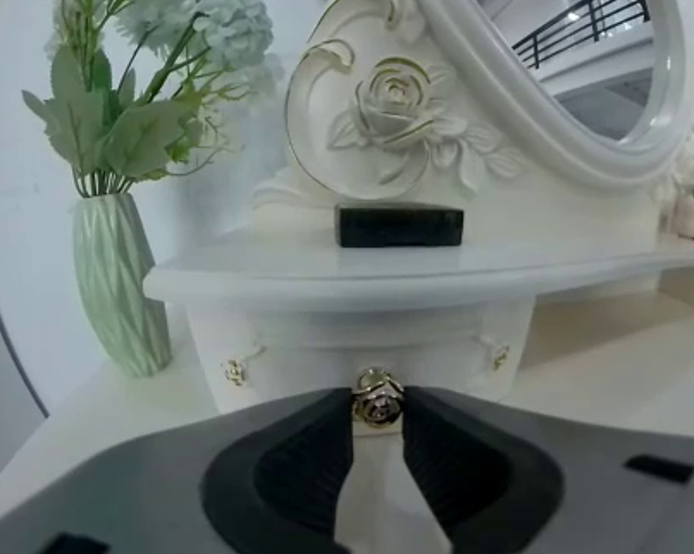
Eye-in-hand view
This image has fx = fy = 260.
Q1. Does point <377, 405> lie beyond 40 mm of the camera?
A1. yes

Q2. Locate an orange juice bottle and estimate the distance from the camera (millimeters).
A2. can't see any orange juice bottle

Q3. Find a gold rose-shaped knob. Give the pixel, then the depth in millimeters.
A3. <376, 398>, 104 mm

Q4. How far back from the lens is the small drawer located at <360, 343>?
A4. 111 mm

